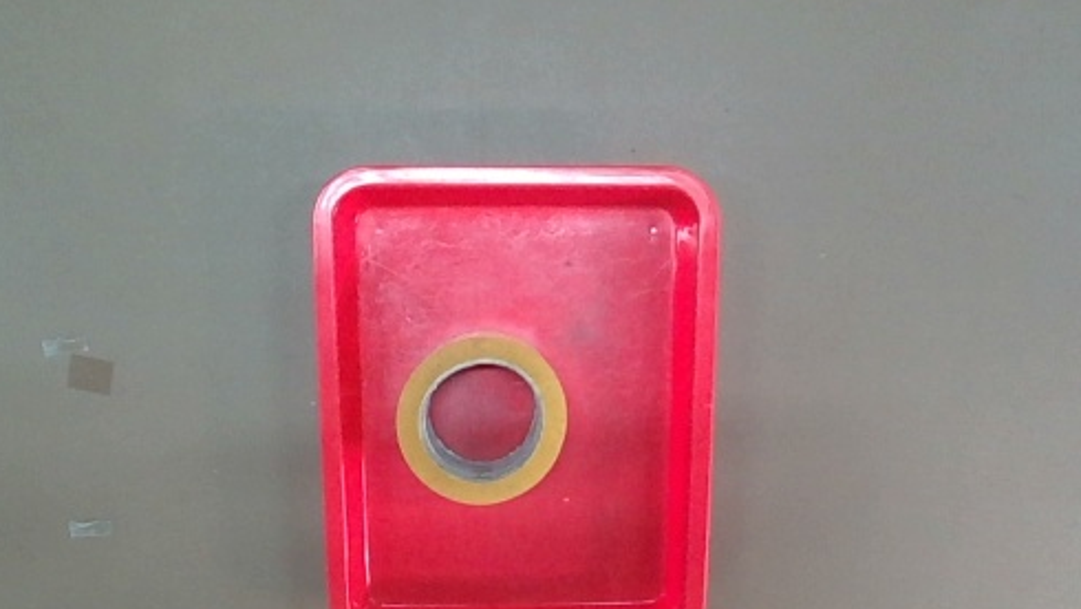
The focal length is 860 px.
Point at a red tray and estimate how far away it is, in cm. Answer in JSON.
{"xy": [519, 316], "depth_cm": 59.2}
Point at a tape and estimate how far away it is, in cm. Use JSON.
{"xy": [468, 482], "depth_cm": 56.8}
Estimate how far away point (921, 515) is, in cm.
62.5
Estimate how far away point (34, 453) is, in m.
0.600
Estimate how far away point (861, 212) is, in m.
0.584
